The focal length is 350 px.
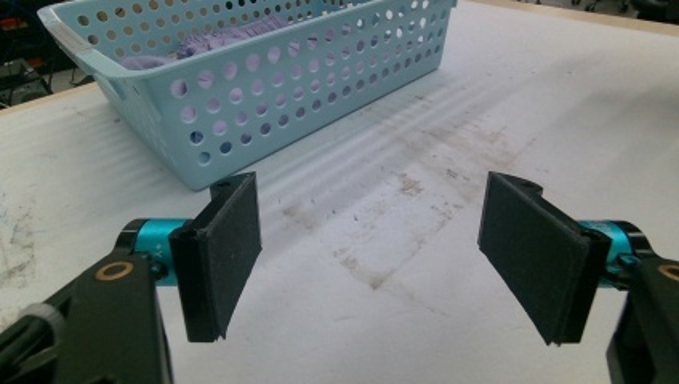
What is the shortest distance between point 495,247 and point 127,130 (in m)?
0.301

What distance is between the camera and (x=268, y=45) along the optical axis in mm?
202

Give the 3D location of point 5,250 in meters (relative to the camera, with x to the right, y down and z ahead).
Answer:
(-0.188, 0.033, 0.195)

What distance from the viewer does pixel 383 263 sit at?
0.583 feet

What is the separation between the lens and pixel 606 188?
8.38 inches

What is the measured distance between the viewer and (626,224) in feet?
0.263

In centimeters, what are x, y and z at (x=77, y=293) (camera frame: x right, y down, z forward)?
(-4.6, 1.8, 6.0)

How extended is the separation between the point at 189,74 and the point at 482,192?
0.180 metres

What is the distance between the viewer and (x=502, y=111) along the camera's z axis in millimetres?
286

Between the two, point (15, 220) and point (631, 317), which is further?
point (15, 220)

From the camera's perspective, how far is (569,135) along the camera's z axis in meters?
0.257

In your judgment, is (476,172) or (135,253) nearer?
(135,253)

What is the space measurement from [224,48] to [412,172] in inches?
5.31

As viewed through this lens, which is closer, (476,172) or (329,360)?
(329,360)

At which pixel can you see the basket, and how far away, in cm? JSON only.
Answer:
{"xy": [265, 88], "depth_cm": 21.7}

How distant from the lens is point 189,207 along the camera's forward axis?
0.707ft

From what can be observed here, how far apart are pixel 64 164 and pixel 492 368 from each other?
0.306 meters

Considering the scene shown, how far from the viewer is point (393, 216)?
202 millimetres
